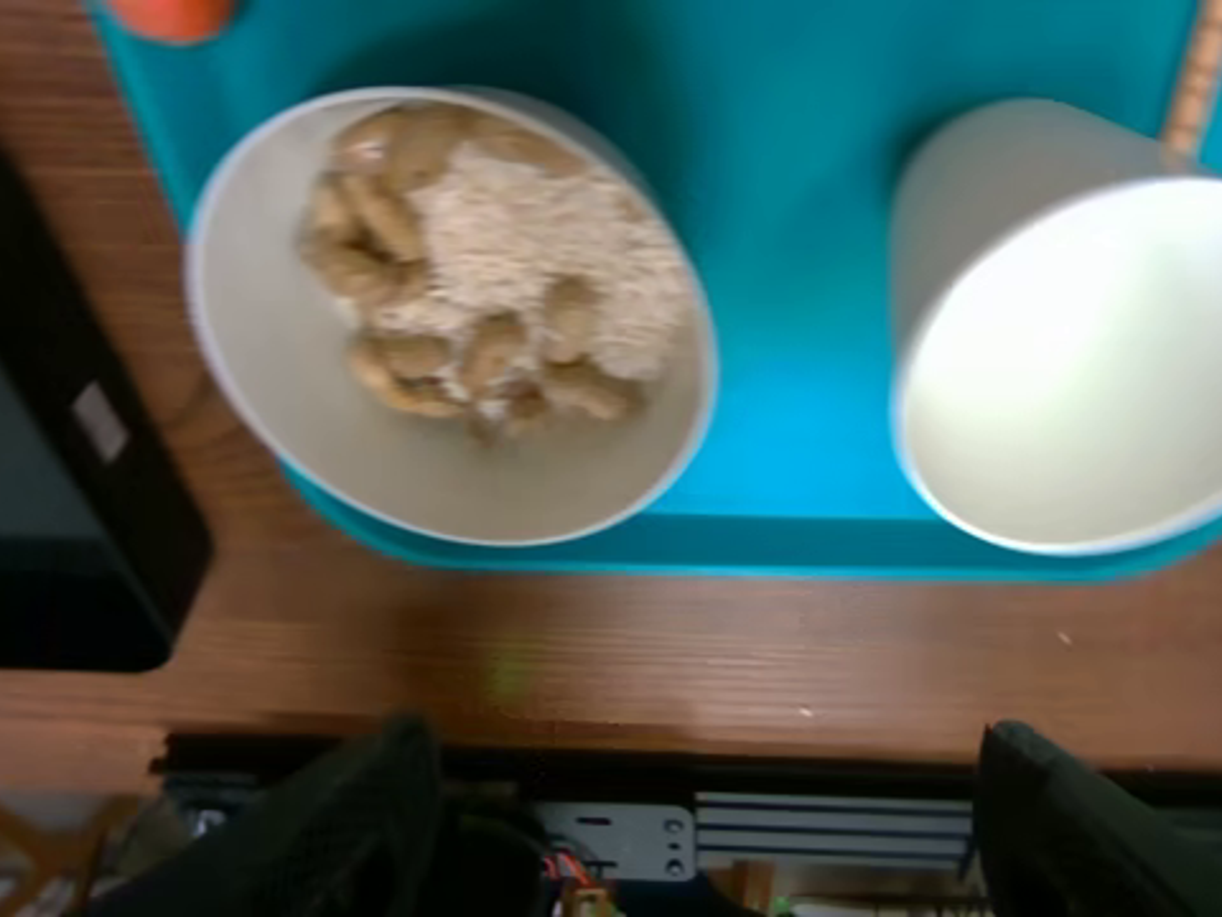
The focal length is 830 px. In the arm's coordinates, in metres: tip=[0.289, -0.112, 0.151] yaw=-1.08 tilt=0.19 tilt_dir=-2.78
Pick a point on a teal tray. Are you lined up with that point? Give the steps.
Teal tray: pixel (767, 100)
Spot straight below the gripper: (723, 233)
Offset right in the picture ≈ 0.009 m
Offset up in the picture ≈ 0.034 m
Picture right, in the arm's axes = (cos(yaw), sin(yaw)) = (cos(-1.08), sin(-1.08)) = (0.471, -0.882)
Picture up, in the arm's axes = (-sin(yaw), cos(yaw)) = (0.882, 0.471)
Move = offset right · picture right + offset up · picture up = 0.009 · (0.471, -0.882) + 0.034 · (0.882, 0.471) = (0.034, 0.008) m
Goal = tip + move = (0.289, -0.112) + (0.034, 0.008) = (0.323, -0.104) m
Distance to move = √(0.034² + 0.008²) = 0.035 m
Lined up (within 0.02 m)? 0.035 ≥ 0.02, so no
